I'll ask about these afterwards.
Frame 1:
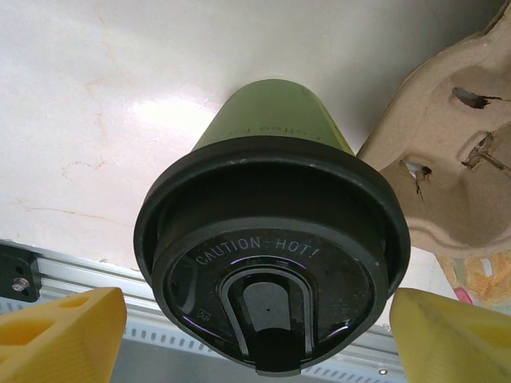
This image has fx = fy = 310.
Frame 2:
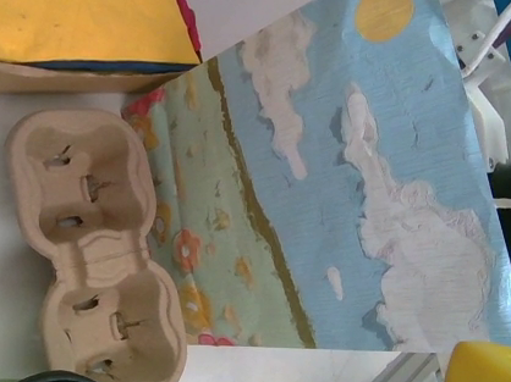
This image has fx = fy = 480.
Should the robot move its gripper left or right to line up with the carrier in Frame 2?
Left.
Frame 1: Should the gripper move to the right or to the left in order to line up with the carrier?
Right.
